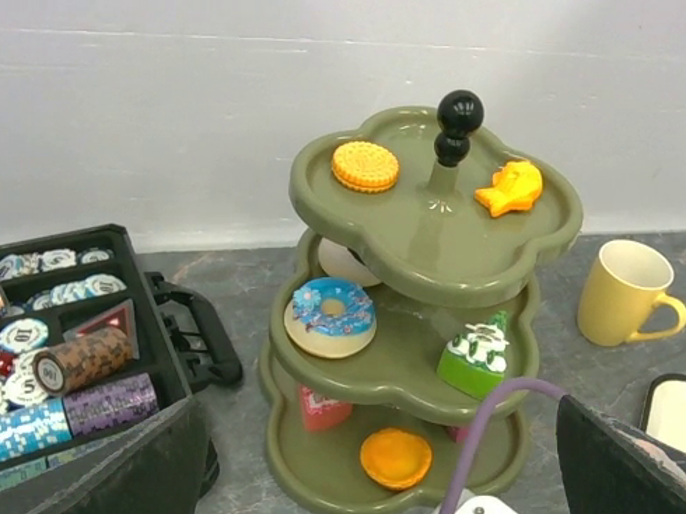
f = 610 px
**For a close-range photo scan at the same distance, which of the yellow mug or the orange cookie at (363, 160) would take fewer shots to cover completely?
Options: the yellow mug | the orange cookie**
the orange cookie

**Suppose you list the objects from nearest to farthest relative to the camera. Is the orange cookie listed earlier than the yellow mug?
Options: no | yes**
yes

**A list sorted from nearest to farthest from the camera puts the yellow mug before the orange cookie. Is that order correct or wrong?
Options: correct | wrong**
wrong

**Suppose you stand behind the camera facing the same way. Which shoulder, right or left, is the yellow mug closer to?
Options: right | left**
right

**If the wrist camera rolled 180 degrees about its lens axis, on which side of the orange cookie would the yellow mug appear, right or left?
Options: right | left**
left

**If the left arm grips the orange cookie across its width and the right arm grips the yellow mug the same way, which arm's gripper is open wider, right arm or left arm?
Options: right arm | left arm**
right arm

